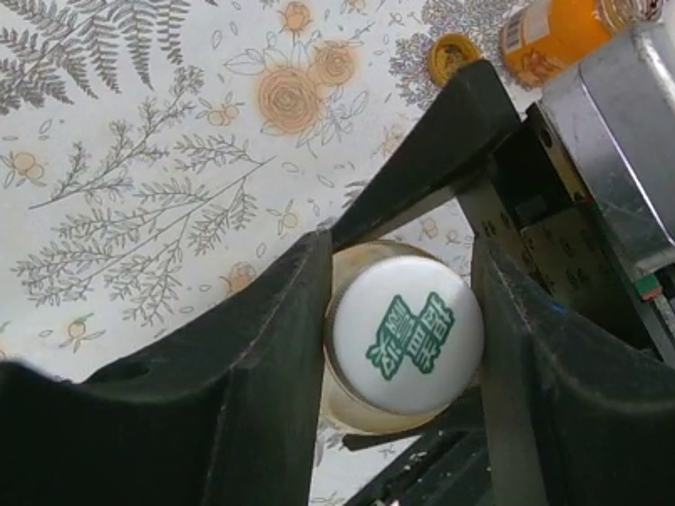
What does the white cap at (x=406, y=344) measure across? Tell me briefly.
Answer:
The estimated width of the white cap at (x=406, y=344) is 28 mm.
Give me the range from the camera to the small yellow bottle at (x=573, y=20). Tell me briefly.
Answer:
From the viewpoint of this photo, the small yellow bottle at (x=573, y=20) is 437 mm away.
